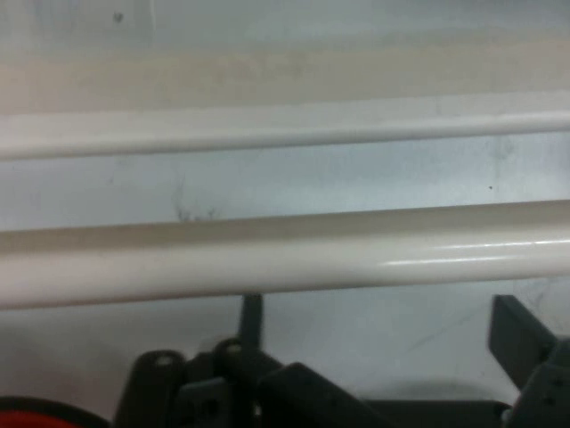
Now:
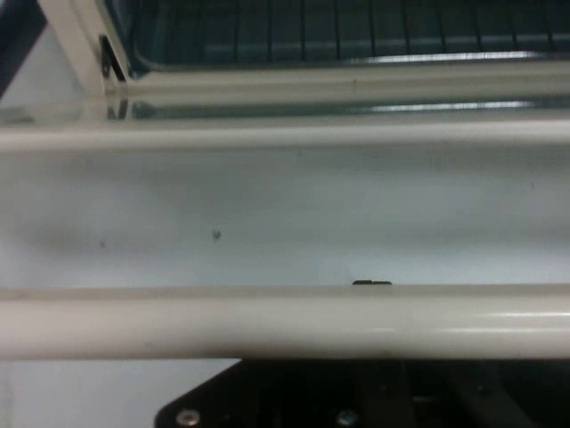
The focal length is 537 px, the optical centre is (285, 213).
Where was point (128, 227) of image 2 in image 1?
[5, 16]
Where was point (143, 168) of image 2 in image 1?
out of view
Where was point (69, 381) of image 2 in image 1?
out of view
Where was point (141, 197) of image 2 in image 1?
out of view
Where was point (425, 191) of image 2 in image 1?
out of view
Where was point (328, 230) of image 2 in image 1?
[251, 12]
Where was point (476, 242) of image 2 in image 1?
[423, 21]
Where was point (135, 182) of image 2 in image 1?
out of view
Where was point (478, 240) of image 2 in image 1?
[425, 17]
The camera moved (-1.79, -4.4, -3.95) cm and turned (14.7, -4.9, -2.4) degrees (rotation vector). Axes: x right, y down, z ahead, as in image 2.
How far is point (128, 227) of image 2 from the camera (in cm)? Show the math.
Same point in image 1: (5, 16)
Lens distortion: small
With the camera's turn undone = (5, 16) rotated by (-14.7, 4.9, 2.4) degrees = (80, 157)
Disparity in y = 157 − 227 = -70 px
Pixels from centre = 157 − 213 = -56 px
Depth = (focal length × move down − pixels from centre × move ahead) / disparity = (537 × (-4.4) − (-56) × (-3.95)) / (-70) = (-2362.8 − 221.2) / (-70) = -2584 / (-70) = 36.9 cm
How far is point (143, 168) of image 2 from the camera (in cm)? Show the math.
Same point in image 1: out of view, so can't triangulate
Estimated depth ≈ 40.1 cm
